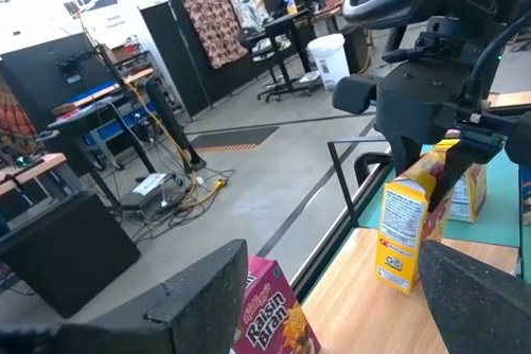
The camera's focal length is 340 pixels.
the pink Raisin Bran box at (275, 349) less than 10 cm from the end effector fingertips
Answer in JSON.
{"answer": false}
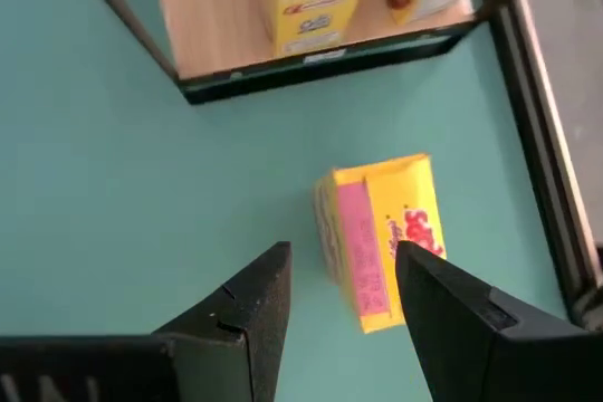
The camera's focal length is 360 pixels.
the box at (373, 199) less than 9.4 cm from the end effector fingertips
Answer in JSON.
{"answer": true}
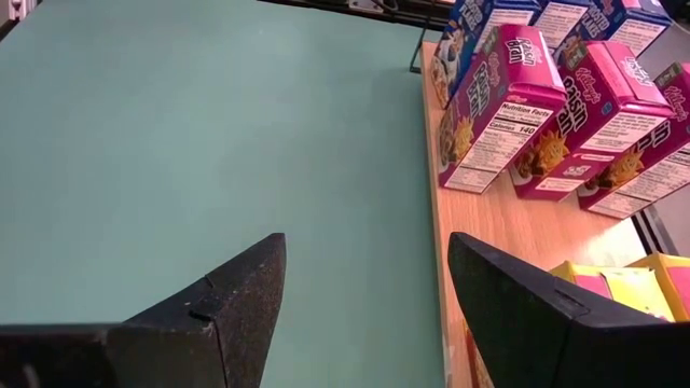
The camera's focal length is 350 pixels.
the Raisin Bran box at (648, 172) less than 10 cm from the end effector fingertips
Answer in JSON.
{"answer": false}
